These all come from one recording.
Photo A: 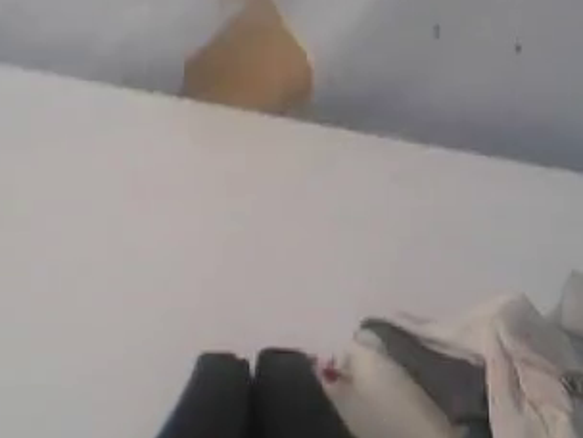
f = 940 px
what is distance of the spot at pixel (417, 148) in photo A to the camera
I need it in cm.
81.8 centimeters
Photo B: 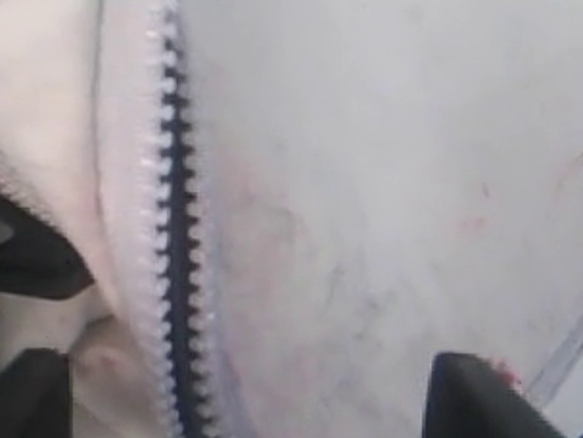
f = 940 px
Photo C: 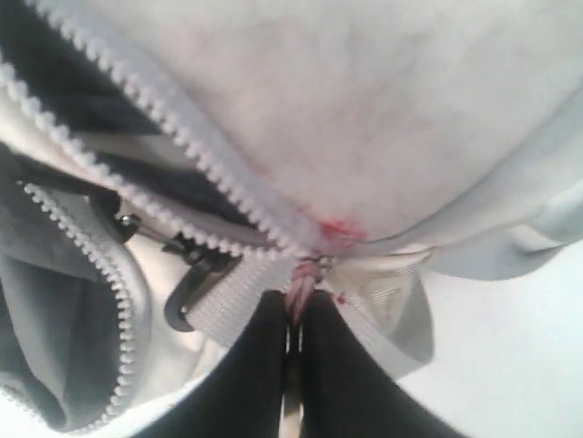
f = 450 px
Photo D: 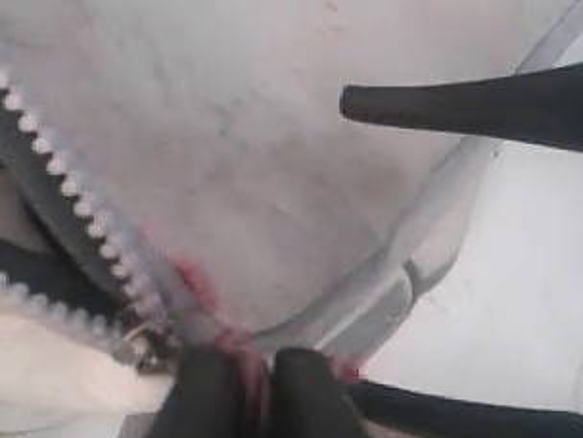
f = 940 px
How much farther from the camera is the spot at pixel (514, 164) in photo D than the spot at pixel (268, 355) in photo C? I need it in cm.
40.4 centimeters
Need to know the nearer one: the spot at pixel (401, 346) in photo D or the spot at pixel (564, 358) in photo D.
The spot at pixel (401, 346) in photo D
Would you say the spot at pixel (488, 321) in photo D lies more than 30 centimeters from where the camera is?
Yes
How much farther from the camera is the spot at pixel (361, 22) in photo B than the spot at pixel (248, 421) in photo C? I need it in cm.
14.3 centimeters
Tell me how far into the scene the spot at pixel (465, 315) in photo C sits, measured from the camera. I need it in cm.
28.1 centimeters
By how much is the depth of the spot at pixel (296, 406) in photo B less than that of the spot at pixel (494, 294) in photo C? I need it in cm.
12.3 centimeters
